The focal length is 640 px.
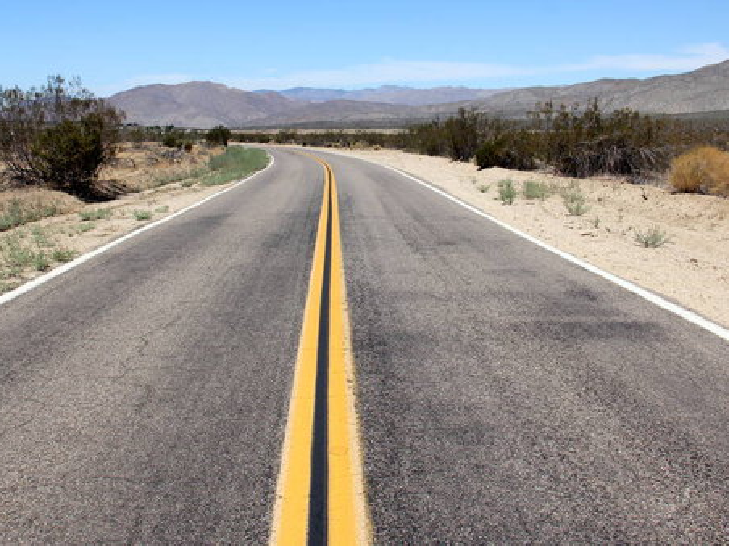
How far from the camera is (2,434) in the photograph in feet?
11.8

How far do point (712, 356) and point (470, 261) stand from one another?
12.6 feet

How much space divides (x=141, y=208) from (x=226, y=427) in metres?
13.5

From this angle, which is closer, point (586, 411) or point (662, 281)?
point (586, 411)

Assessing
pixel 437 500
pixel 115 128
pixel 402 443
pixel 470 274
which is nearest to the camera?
pixel 437 500

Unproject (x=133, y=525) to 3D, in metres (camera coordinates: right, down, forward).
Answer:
(-1.03, 1.12, 2.76)

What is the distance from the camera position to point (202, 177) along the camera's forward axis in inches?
1022

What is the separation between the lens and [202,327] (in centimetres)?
565

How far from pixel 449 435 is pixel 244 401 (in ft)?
4.32

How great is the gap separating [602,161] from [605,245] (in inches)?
528

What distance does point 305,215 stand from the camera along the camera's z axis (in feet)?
44.4

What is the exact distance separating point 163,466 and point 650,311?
16.2 ft

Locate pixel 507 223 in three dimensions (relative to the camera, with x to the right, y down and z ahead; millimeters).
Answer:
(2722, -958, 12403)

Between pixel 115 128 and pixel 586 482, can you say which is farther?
pixel 115 128

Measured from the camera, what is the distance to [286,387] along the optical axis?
169 inches

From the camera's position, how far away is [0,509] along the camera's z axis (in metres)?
2.86

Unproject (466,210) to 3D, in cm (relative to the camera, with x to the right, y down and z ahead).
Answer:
(227, -140, 1435)

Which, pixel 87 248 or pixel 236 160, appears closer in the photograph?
pixel 87 248

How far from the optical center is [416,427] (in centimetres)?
373

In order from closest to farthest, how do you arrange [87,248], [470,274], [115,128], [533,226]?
[470,274], [87,248], [533,226], [115,128]

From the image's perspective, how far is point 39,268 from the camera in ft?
26.9

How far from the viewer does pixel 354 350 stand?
16.5ft

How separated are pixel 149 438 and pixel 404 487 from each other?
1.49 meters
